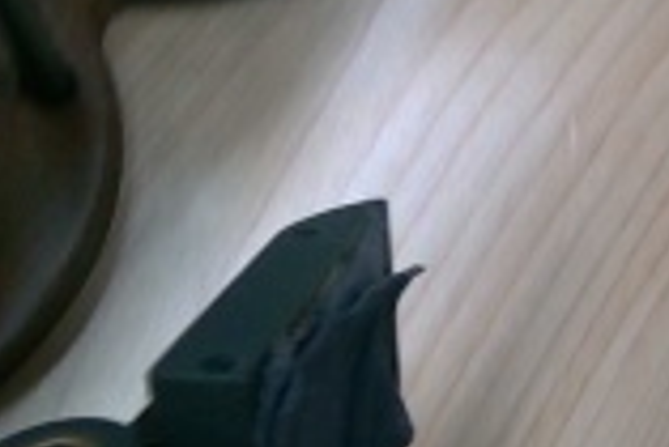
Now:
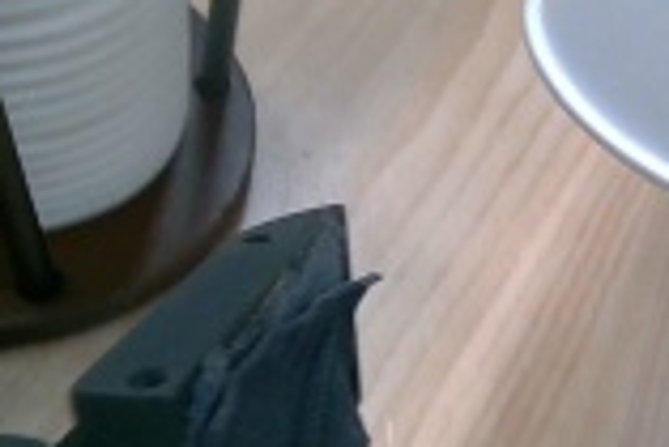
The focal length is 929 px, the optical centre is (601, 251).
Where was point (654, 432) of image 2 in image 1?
out of view
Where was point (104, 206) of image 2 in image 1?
out of view
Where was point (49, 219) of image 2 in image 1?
out of view
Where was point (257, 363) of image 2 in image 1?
on the gripper
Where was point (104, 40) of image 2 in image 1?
out of view
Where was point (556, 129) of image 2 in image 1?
out of view
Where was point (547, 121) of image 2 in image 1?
out of view
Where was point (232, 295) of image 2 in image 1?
on the gripper
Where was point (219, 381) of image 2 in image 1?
on the gripper
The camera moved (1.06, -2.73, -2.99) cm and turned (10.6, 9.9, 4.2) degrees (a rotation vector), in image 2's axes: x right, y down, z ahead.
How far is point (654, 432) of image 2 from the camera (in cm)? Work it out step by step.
In image 1: out of view, so can't triangulate
Estimated depth: about 23.2 cm
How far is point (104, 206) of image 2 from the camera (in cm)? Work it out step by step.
In image 1: out of view, so can't triangulate
Estimated depth: about 19.7 cm
